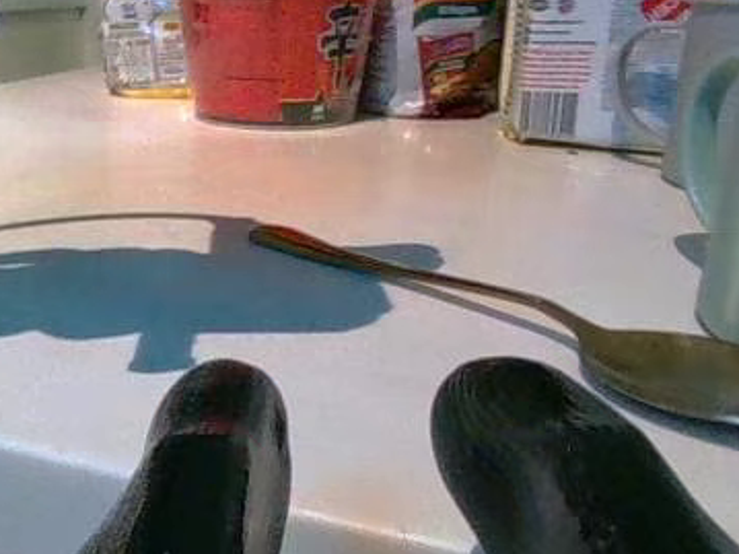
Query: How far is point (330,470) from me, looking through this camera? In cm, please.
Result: From the lens, point (330,470) is about 15.3 centimeters away.
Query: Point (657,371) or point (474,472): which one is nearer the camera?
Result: Between point (657,371) and point (474,472), the one that comes first in depth is point (474,472).
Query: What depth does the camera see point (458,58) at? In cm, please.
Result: The scene depth at point (458,58) is 54.2 centimeters.
